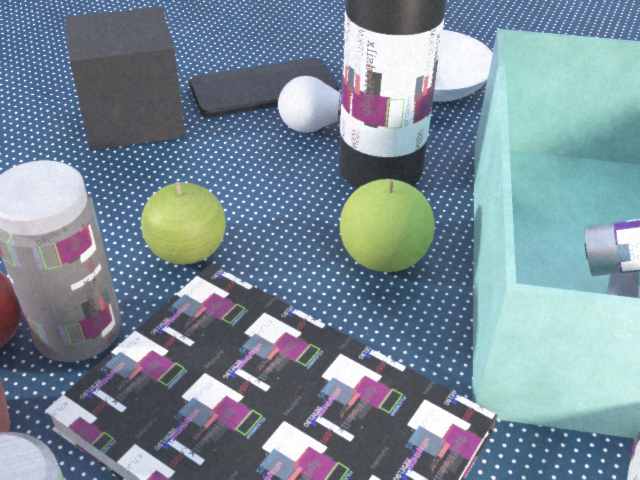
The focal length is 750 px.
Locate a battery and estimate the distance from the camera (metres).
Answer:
[613,247], 0.468 metres

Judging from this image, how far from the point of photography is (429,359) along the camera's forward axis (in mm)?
522

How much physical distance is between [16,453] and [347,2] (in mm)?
395

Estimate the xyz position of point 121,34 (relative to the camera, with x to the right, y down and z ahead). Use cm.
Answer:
(-17.4, -18.0, 66.1)

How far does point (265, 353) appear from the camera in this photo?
1.631 feet

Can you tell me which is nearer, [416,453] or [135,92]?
[416,453]

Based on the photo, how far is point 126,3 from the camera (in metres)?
0.909

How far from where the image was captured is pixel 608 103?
0.649 metres

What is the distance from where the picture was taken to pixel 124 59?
640mm

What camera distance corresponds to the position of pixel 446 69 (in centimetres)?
80.0

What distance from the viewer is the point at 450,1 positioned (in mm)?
928

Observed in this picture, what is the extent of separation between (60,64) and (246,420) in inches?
20.05

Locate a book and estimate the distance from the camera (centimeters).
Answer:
(262, 399), 47.1 centimeters

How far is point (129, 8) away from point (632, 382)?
71.2cm

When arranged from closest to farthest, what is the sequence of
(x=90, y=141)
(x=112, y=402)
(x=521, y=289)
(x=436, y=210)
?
(x=521, y=289) < (x=112, y=402) < (x=436, y=210) < (x=90, y=141)

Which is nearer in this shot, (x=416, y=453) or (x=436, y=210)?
(x=416, y=453)

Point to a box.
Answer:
(125, 77)

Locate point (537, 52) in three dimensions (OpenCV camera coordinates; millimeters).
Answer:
(181, -156, 628)

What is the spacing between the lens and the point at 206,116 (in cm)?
73.1

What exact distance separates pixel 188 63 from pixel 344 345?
1.413 feet

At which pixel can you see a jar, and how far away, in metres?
[57,260], 0.447 metres
